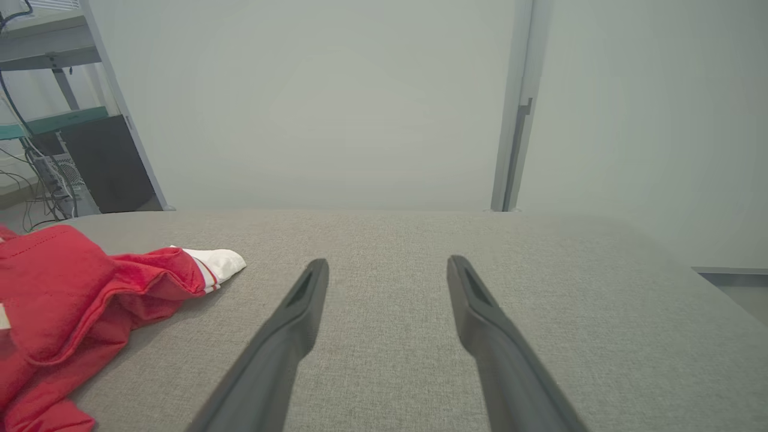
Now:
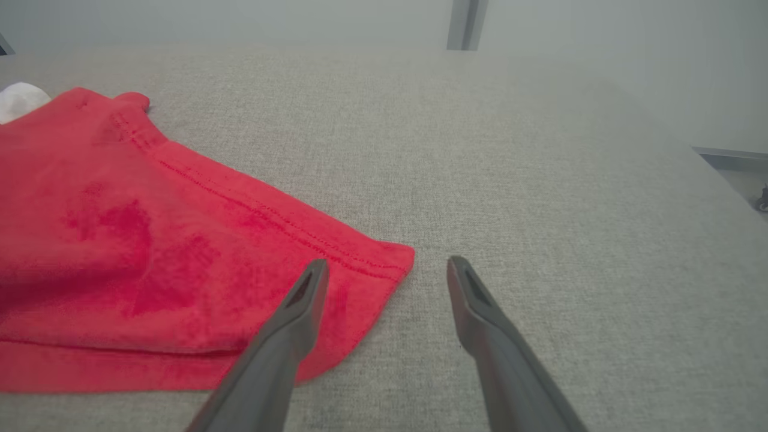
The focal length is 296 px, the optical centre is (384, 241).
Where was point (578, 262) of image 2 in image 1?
[636, 393]
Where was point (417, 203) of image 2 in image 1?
hidden
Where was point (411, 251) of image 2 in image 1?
hidden
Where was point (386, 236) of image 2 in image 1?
hidden
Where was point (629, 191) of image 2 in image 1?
[667, 336]
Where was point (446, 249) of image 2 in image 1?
hidden
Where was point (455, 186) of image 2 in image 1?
[534, 332]
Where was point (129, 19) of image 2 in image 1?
[254, 182]
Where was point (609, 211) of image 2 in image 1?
[653, 352]
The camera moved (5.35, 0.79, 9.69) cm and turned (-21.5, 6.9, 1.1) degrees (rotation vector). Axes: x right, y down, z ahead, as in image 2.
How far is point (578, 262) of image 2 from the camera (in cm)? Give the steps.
In image 1: (636, 393)
Lens distortion: too large to triangulate
Estimated depth ≈ 14.9 cm
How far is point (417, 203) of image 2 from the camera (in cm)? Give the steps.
In image 1: hidden, so can't triangulate
Estimated depth ≈ 16.4 cm
